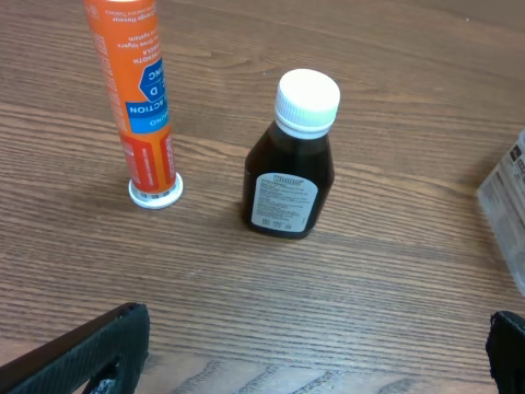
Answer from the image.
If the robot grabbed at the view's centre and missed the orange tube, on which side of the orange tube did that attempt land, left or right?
Right
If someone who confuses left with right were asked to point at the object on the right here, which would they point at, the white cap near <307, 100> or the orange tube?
The orange tube
